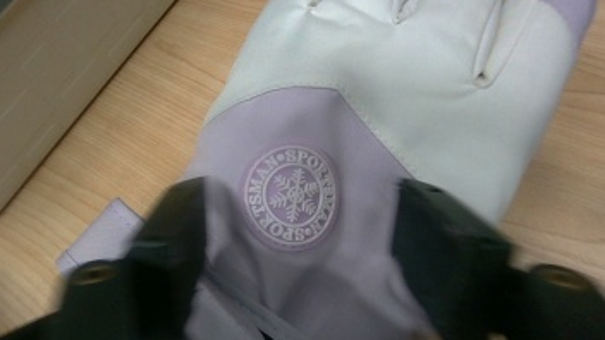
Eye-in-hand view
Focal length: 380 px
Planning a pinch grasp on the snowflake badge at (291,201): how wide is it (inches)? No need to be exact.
1 inch
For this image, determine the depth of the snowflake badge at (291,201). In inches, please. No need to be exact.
4 inches
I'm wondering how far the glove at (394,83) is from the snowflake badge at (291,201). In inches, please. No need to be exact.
2 inches
